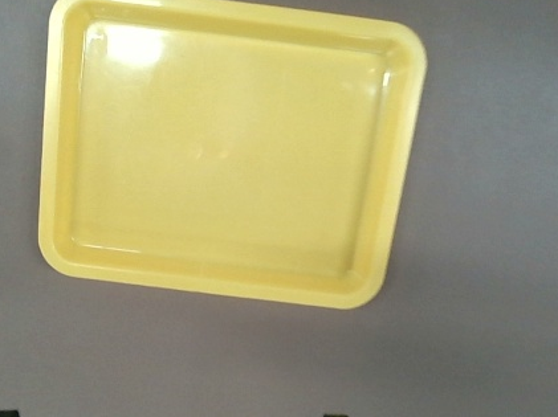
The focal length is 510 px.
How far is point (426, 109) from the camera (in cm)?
48.3
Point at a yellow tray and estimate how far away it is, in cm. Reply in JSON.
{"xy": [227, 143], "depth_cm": 49.3}
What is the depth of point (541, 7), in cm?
46.2
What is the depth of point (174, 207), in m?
0.508
